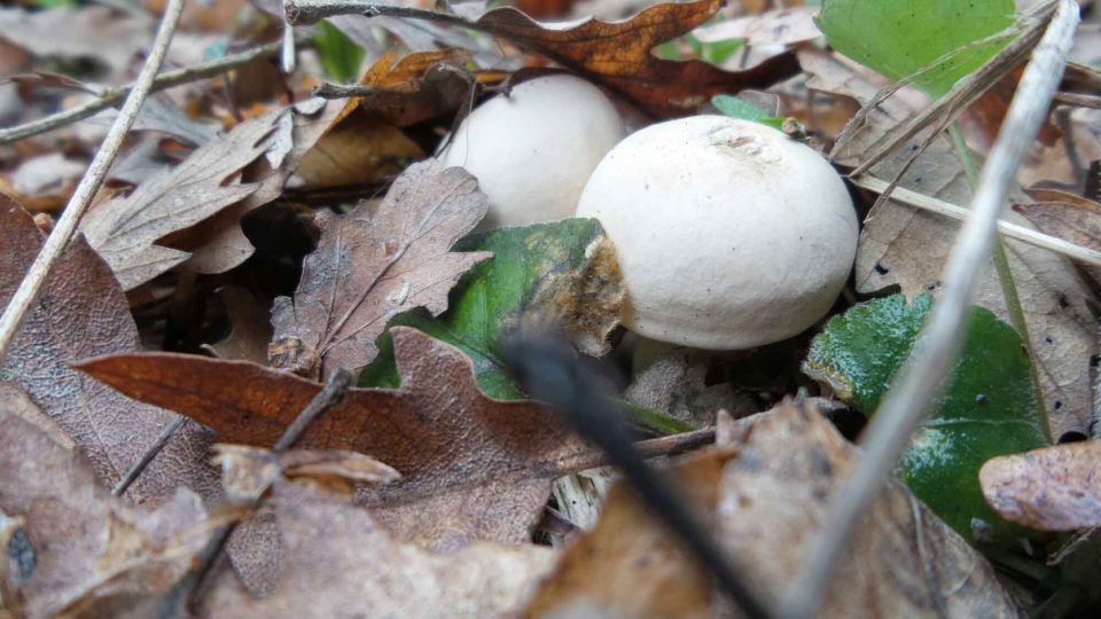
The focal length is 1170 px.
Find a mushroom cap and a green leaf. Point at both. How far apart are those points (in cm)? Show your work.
Mushroom cap: at (724, 230), depth ≈ 16.9 cm
Green leaf: at (957, 416), depth ≈ 16.5 cm
Offset across the image ≈ 4.2 cm
Depth offset = 16.9 − 16.5 = 0.4 cm
Total distance = √(offset across the image² + depth offset²) = √(4.2² + 0.4²) = 4.2 cm
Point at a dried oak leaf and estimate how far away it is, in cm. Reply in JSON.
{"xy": [391, 426], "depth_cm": 16.0}
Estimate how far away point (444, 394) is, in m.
0.161
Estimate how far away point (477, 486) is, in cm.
15.8
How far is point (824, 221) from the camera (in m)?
0.174
